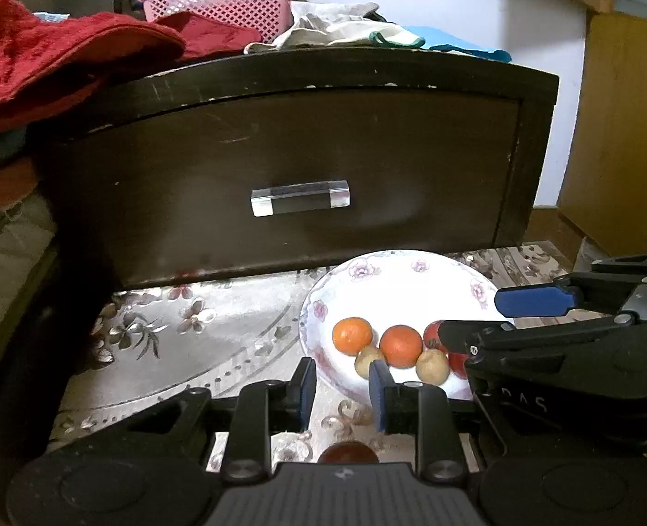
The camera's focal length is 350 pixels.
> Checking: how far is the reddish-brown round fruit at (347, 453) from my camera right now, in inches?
Around 7.2 inches
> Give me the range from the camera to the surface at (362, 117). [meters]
Around 0.286 meters
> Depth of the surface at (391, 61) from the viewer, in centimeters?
Around 25.3 centimeters
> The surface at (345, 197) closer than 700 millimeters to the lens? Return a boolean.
True
